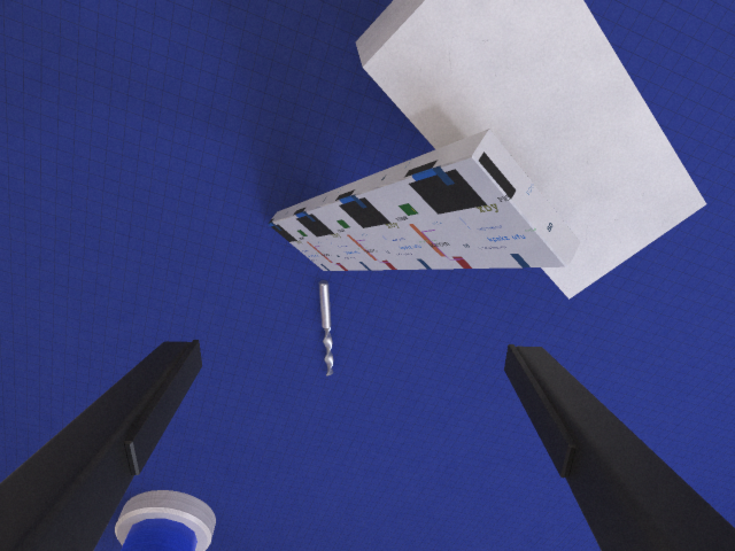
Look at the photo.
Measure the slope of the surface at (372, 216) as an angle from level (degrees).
51
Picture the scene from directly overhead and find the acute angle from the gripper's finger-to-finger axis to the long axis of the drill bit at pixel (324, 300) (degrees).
88
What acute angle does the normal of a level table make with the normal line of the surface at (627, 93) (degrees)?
0
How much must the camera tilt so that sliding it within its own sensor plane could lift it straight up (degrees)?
60
